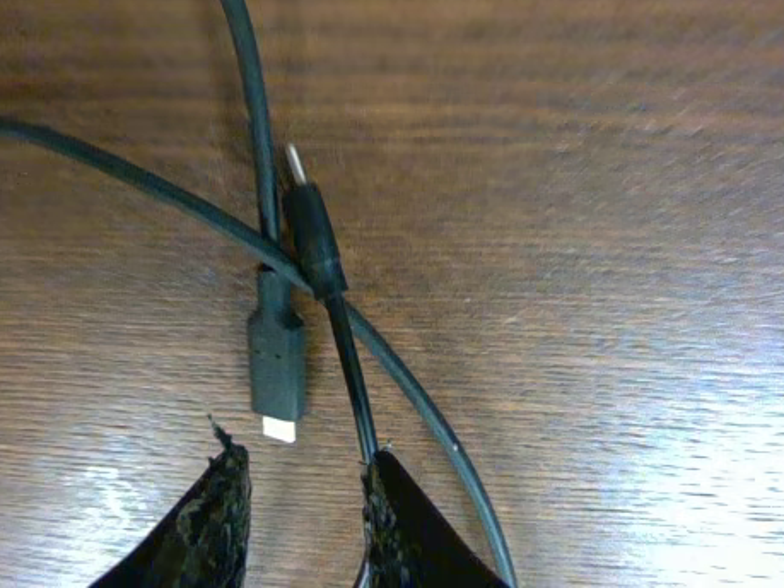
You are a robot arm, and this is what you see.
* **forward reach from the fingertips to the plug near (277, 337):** 3.2 cm
